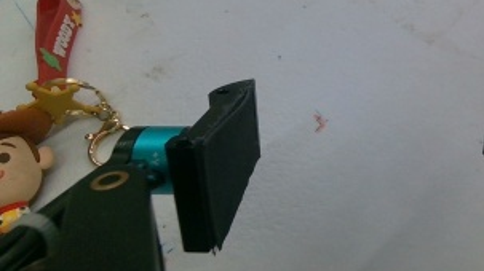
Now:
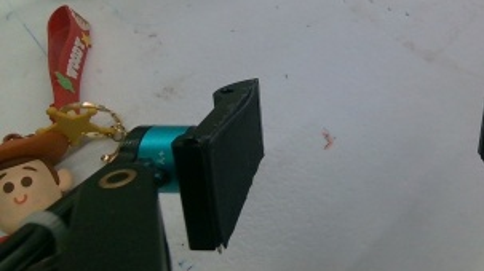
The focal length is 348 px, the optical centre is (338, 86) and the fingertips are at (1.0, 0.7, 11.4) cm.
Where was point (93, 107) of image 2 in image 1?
[76, 83]
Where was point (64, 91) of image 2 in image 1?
[49, 68]
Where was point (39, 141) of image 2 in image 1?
[19, 117]
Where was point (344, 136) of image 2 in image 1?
[337, 118]
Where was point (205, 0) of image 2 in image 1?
out of view
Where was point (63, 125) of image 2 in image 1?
[45, 101]
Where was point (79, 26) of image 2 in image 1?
[69, 4]
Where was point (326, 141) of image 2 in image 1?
[318, 123]
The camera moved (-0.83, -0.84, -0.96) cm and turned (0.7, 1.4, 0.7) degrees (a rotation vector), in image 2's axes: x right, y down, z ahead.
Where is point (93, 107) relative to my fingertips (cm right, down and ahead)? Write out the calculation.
Same point in image 1: (76, 83)
Lens distortion: small
Corrected for the turn = (76, 83) rotated by (-0.7, -1.4, -0.7) degrees = (62, 91)
Shift in x = 62 - 93 = -31 px
Pixels from centre = 62 - 338 = -276 px
Depth = (focal length · move right - pixels from centre · move ahead) / shift = (348 · (-0.83) - (-276) · (-0.96)) / (-31) = (-288.84 - 264.96) / (-31) = -553.8 / (-31) = 17.9 cm
Right of the camera ≈ -12.8 cm
Down from the camera ≈ 1.1 cm
From the fingertips = (right, down, depth) - fingertips = (-12.8, 1.1, 17.9) - (1.0, 0.7, 11.4) = (-13.8, 0.4, 6.5) cm
Between the fingers? no
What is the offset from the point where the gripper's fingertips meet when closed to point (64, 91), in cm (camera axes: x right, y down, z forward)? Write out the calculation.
Same point in image 1: (49, 68)
Lens distortion: small
Corrected for the turn = (49, 68) rotated by (-0.7, -1.4, -0.7) degrees = (34, 76)
Shift in x = 34 - 64 = -30 px
Pixels from centre = 34 - 338 = -304 px
Depth = (focal length · move right - pixels from centre · move ahead) / shift = (348 · (-0.83) - (-304) · (-0.96)) / (-30) = (-288.84 - 291.84) / (-30) = -580.68 / (-30) = 19.4 cm
Right of the camera ≈ -15.5 cm
Down from the camera ≈ 0.3 cm
From the fingertips = (right, down, depth) - fingertips = (-15.5, 0.3, 19.4) - (1.0, 0.7, 11.4) = (-16.5, -0.4, 8.0) cm
Between the fingers? no
